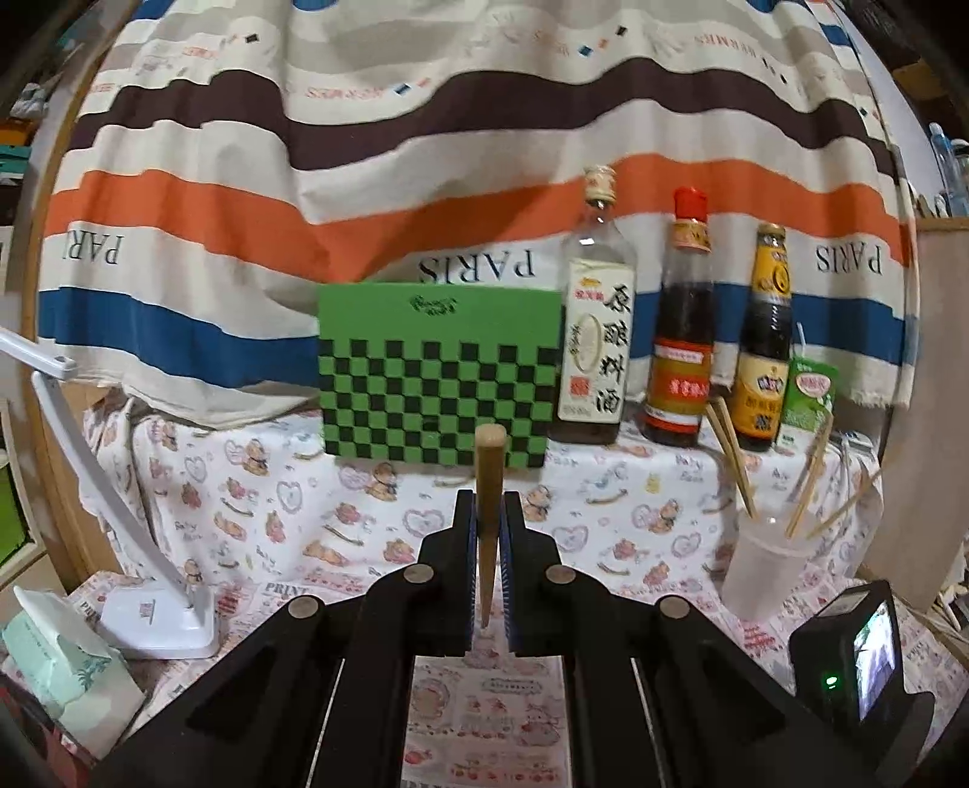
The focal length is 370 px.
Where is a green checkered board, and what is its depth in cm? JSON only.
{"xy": [439, 376], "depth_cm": 26.0}
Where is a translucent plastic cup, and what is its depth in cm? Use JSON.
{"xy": [762, 567], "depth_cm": 24.6}
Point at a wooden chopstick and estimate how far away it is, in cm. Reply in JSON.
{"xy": [488, 479], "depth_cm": 10.0}
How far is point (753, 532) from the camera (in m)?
0.261
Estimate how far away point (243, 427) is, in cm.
31.4
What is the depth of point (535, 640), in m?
0.064
